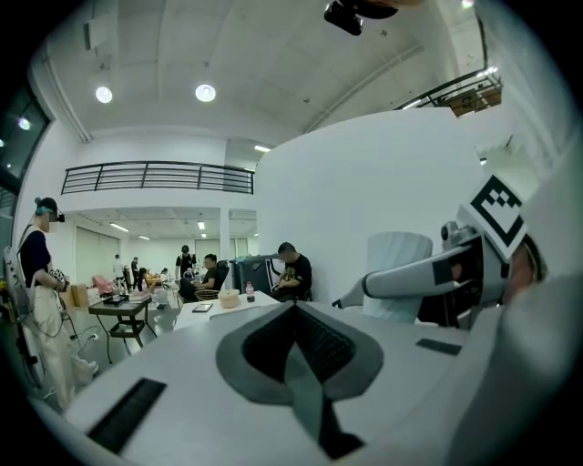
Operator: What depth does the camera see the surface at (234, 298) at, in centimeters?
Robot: 91.5 centimeters.
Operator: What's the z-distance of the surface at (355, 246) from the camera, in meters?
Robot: 1.350 meters.
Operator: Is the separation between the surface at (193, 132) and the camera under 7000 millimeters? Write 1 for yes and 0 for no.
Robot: 1
